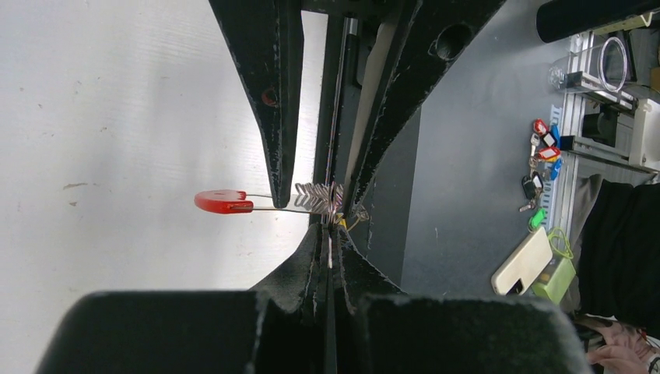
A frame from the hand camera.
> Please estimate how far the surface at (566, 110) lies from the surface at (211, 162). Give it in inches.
about 27.2 inches
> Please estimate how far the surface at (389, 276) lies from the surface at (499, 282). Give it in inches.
about 9.5 inches
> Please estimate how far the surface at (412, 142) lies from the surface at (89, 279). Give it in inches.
about 16.1 inches
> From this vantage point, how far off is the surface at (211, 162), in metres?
about 0.353 metres
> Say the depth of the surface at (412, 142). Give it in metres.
about 0.483 metres
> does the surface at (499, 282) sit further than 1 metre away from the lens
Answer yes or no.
no
